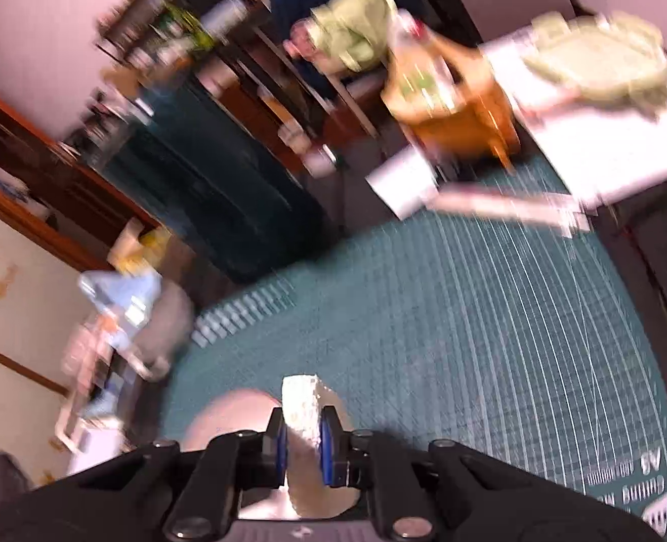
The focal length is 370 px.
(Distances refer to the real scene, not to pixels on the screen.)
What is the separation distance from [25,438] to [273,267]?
1.603 m

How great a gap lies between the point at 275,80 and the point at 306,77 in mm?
648

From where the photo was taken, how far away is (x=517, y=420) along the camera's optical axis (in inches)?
7.14

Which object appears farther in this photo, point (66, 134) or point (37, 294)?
point (66, 134)

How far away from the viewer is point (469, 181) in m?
0.310

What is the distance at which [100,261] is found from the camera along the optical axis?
1858mm

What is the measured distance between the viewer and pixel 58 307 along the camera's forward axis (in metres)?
1.541

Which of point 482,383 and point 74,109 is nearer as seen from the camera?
point 482,383

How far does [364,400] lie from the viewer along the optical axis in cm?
25.0

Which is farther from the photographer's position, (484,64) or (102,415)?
(102,415)

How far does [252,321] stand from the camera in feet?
1.251

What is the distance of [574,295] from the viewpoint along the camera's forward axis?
0.202m

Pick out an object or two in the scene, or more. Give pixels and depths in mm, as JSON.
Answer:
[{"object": "single pale sponge", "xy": [306, 444], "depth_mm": 115}]

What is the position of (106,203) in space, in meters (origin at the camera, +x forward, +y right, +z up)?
(2.296, -1.582, 0.535)

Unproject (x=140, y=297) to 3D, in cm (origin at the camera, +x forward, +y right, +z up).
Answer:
(39.5, -22.1, -2.6)

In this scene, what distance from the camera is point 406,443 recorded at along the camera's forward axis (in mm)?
213

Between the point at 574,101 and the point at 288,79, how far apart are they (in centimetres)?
180.3

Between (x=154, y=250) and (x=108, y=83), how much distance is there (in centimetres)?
189.2
